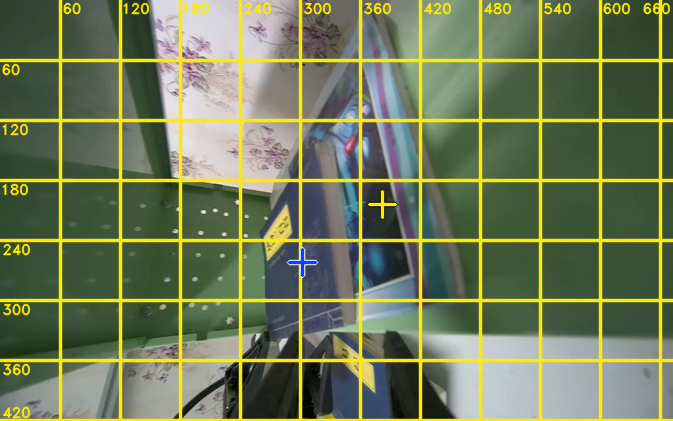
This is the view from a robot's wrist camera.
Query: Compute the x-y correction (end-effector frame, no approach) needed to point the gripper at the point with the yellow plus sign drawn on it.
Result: Right 2.5 cm, up 2.9 cm.
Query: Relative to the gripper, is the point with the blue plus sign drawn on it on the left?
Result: Yes.
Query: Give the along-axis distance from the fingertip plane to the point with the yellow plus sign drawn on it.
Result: 5.9 cm.
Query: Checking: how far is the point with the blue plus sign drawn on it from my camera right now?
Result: 20.2 cm.
